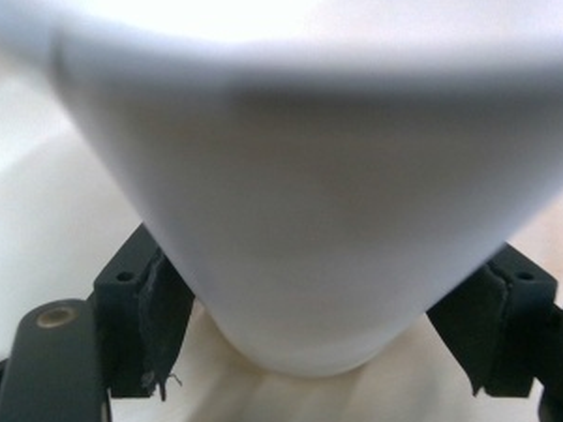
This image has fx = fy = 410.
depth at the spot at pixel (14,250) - 13.4 centimeters
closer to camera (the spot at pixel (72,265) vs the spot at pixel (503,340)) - the spot at pixel (503,340)
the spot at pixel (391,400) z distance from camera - 11.9 centimeters
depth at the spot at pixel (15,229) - 13.8 centimeters
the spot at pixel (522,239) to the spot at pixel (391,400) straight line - 7.5 centimeters
